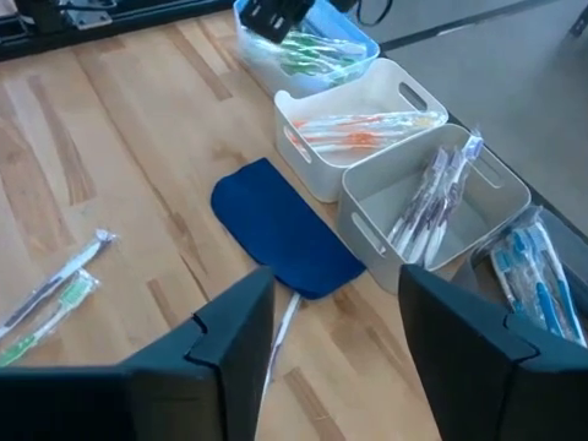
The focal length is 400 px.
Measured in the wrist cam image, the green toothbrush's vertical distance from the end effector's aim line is 144 mm down.
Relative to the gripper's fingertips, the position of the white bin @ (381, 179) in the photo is higher.
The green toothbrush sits 388 mm from the camera.
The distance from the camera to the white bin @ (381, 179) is 494 mm.
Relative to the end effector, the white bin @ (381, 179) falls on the right.
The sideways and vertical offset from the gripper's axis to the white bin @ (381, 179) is 80 mm to the right and 74 mm down.
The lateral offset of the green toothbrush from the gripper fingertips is 232 mm to the left.
